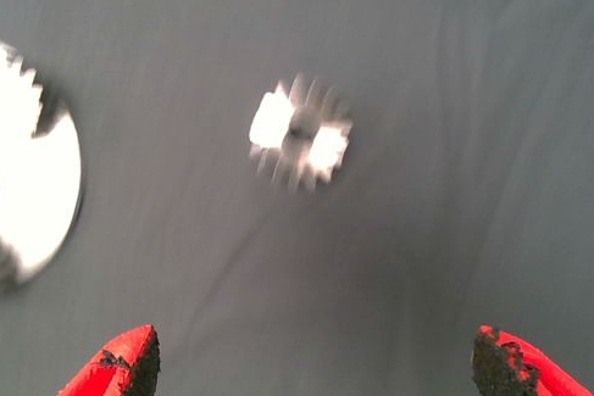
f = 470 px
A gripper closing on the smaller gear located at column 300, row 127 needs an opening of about 5.5 cm.
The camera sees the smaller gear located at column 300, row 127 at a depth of 26.9 cm.
